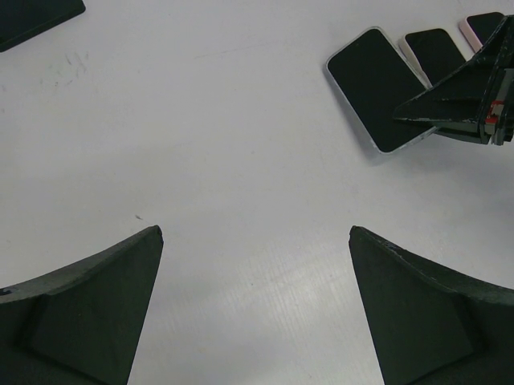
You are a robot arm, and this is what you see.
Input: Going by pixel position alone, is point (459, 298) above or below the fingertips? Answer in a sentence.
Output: Point (459, 298) appears below the fingertips in the frame.
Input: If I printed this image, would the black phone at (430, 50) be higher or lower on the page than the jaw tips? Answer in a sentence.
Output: The black phone at (430, 50) is higher in the image.
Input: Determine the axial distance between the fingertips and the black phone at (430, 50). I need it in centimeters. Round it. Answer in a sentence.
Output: The fingertips would draw even with the black phone at (430, 50) after a forward move of 33 cm.
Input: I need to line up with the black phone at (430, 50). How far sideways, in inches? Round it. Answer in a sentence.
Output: The left/right displacement of the black phone at (430, 50) relative to the tool tip is 9 in right.
